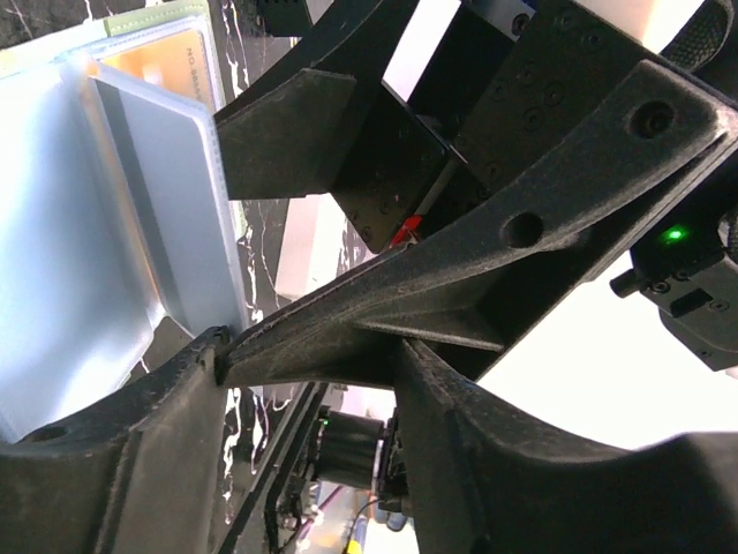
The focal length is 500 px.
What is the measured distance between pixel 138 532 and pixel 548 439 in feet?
0.202

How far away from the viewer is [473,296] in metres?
0.146

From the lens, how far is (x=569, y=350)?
675 mm

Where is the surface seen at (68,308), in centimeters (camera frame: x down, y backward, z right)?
(1.0, -14.1, -9.0)

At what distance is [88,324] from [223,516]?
17.6cm

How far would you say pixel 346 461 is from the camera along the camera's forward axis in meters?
0.425

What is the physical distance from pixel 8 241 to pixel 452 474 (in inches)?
4.66

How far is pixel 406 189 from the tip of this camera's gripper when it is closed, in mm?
60

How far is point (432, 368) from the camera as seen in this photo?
0.367 feet

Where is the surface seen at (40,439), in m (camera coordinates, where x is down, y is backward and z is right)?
(0.024, -0.068, -0.048)

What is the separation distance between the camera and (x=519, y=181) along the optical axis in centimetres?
11.7

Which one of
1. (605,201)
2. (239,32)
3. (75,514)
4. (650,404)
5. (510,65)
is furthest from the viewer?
(650,404)

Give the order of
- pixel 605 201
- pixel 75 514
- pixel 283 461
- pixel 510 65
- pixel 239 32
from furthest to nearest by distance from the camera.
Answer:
1. pixel 283 461
2. pixel 239 32
3. pixel 510 65
4. pixel 605 201
5. pixel 75 514

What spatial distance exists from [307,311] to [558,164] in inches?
2.61

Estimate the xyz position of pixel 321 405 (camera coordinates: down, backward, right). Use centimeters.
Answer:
(11.8, -45.6, -4.5)

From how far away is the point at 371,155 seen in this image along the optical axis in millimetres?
178

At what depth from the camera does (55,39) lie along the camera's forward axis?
12.6 centimetres

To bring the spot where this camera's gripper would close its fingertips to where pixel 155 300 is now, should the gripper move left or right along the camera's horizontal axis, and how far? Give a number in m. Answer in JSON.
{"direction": "left", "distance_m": 0.063}

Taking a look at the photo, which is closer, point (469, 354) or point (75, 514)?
point (75, 514)

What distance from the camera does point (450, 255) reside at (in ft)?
0.387

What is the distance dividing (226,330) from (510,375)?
63.2 cm

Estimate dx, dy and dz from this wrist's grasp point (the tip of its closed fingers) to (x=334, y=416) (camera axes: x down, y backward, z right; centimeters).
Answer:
(10.7, -30.1, -1.4)

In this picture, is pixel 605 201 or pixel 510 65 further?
pixel 510 65

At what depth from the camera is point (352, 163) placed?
0.187m

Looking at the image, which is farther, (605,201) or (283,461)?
(283,461)

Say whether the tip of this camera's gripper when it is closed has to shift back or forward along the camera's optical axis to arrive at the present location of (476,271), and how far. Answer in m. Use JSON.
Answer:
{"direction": "back", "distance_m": 0.029}

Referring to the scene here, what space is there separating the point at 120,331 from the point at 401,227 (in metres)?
0.104
